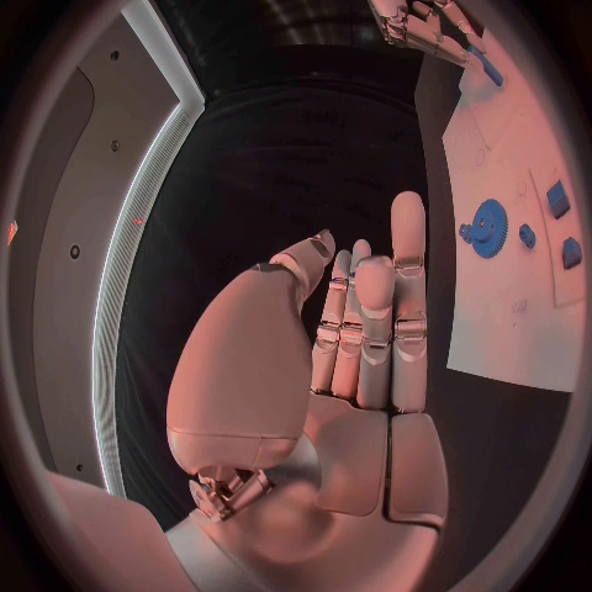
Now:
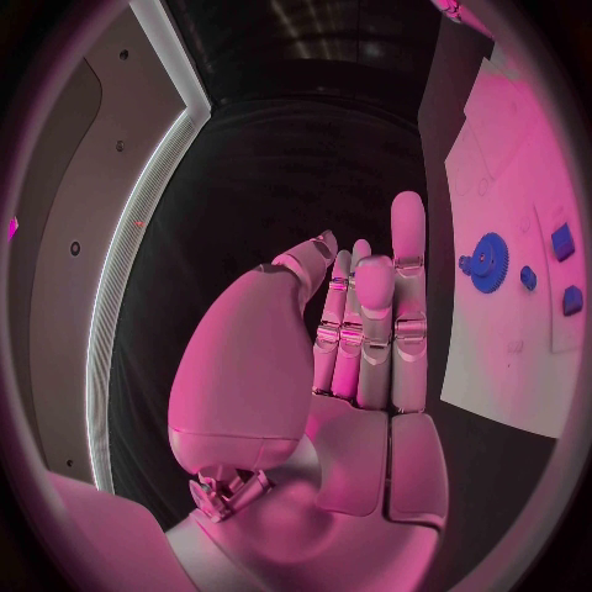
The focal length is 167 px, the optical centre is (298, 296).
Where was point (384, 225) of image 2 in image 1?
[383, 207]
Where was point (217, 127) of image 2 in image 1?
[212, 119]
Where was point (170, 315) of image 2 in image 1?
[172, 309]
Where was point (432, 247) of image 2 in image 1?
[432, 226]
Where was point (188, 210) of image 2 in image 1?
[186, 203]
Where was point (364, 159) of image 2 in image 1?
[362, 145]
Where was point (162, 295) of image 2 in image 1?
[163, 290]
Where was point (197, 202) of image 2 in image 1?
[196, 195]
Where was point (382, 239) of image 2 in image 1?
[383, 222]
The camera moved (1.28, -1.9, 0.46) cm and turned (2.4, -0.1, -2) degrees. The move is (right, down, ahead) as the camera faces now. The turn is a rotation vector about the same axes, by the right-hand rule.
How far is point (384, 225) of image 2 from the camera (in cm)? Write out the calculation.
Match in image 1: (383, 207)
Lens distortion: too large to triangulate
Estimated depth ≈ 52.4 cm
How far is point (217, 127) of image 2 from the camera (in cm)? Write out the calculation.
Match in image 1: (212, 119)
Lens distortion: too large to triangulate
Estimated depth ≈ 99.9 cm
